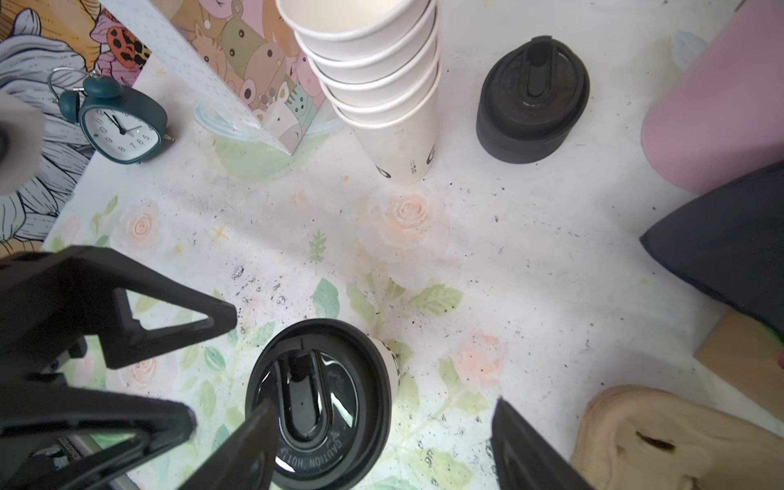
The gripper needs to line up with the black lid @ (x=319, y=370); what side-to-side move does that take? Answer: Just about 3.8 cm left.
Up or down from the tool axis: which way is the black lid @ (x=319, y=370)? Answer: Go down.
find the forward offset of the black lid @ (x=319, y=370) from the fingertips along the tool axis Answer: The black lid @ (x=319, y=370) is 5.1 cm ahead.
